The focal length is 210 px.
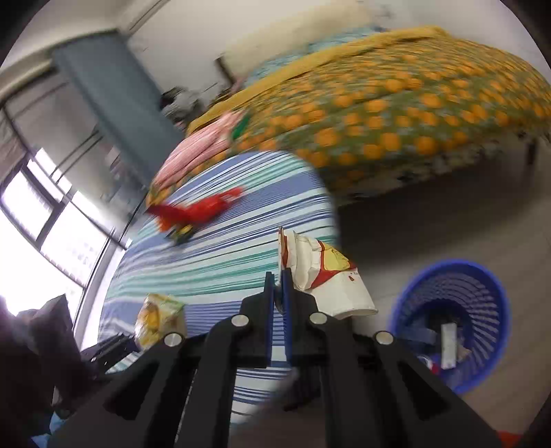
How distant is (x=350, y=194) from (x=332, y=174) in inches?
6.77

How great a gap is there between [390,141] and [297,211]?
0.992 ft

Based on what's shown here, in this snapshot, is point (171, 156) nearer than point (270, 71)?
Yes

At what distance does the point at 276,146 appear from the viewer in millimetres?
502

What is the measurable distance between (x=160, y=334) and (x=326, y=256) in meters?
0.16

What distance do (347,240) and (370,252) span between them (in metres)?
0.10

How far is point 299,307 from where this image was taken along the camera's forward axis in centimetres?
8.7

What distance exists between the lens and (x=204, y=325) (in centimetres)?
23.8

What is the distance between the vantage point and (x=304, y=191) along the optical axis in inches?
11.99

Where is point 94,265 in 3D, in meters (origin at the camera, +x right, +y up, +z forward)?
(-2.517, -0.507, 2.123)

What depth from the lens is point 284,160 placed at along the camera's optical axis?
39.6 centimetres

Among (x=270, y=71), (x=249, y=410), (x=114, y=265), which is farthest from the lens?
(x=114, y=265)

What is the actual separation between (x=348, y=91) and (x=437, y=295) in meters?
0.56

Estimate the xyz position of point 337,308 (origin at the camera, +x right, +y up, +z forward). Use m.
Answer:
(0.033, -0.043, 0.104)

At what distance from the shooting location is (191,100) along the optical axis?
1974mm

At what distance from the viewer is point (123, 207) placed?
98.86 inches

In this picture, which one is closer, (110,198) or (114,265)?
(114,265)

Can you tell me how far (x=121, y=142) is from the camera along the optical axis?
1.39 metres

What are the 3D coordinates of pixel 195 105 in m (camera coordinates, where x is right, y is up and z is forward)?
(-0.940, 1.447, 2.069)

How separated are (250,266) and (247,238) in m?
0.05

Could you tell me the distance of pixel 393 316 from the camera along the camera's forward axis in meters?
0.31

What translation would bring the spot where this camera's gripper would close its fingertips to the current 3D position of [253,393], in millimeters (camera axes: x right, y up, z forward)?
(-22, -118, 25)

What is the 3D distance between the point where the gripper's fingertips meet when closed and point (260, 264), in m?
0.13

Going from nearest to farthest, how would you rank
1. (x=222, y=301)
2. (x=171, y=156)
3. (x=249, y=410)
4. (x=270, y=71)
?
(x=249, y=410)
(x=222, y=301)
(x=171, y=156)
(x=270, y=71)

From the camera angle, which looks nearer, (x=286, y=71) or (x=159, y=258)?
(x=159, y=258)

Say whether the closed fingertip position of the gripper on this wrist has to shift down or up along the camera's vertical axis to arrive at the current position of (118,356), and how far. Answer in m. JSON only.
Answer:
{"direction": "down", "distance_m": 0.111}

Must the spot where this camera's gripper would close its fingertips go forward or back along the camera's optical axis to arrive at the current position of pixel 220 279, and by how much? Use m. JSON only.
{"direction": "forward", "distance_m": 0.147}
